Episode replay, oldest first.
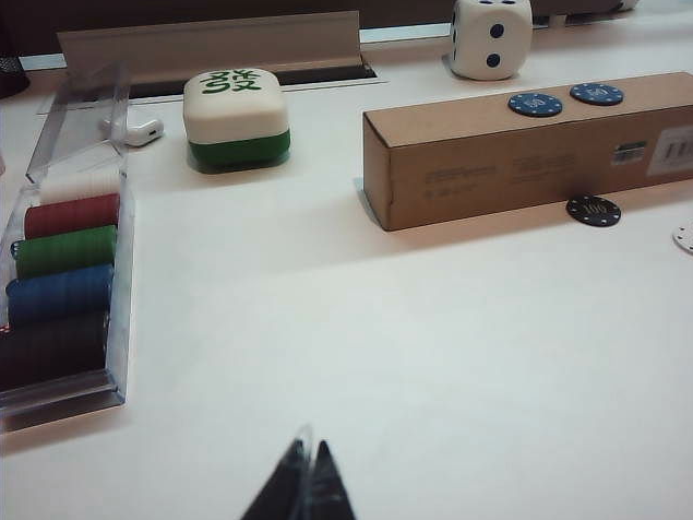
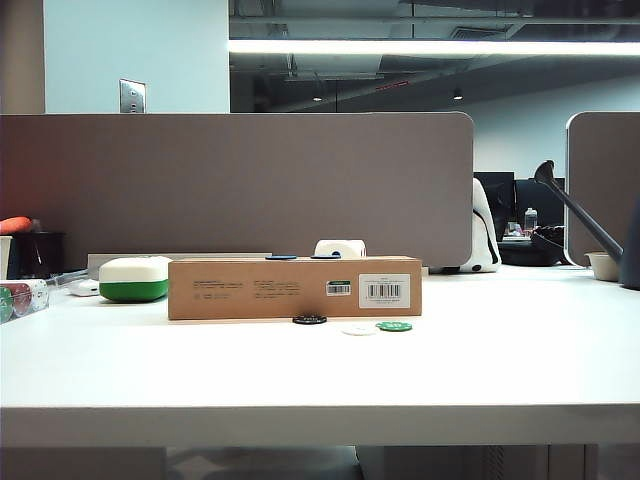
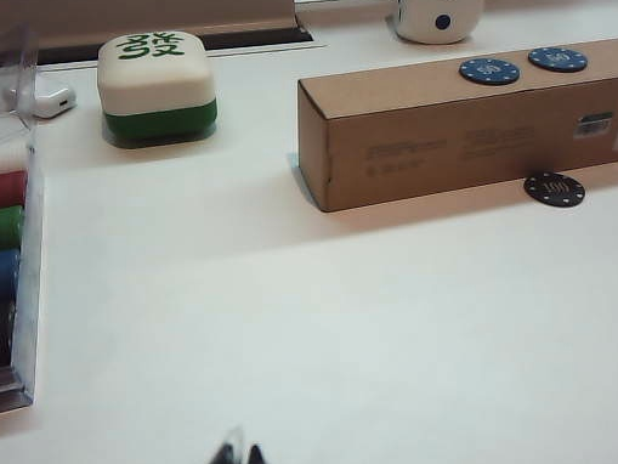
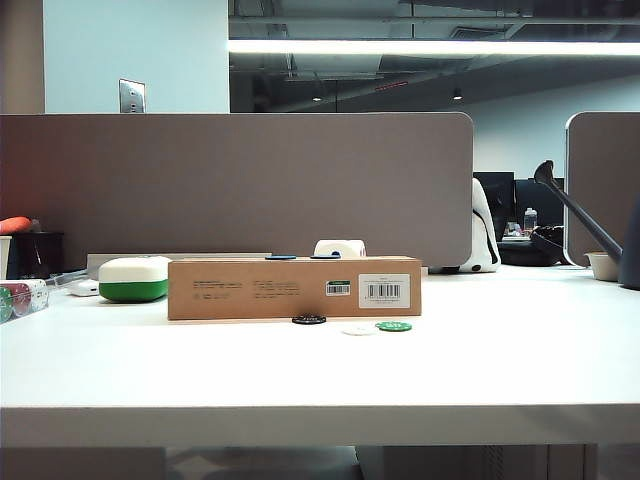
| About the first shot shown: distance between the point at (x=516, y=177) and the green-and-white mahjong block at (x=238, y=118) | 8.9 in |
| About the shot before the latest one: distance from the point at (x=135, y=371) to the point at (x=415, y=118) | 8.6 in |
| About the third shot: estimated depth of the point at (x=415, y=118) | 13.6 in |
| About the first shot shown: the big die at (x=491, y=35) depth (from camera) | 22.0 in |
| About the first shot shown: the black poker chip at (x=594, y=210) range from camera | 14.8 in |
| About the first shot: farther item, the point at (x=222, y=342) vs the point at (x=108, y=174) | The point at (x=108, y=174) |
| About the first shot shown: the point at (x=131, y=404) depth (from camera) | 10.1 in |
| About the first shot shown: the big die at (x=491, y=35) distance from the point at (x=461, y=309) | 15.5 in |
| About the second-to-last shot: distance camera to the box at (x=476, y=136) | 14.4 in |
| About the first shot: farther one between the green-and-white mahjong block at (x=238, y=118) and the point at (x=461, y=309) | The green-and-white mahjong block at (x=238, y=118) |
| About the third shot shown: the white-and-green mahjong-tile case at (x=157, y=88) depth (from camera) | 16.1 in |
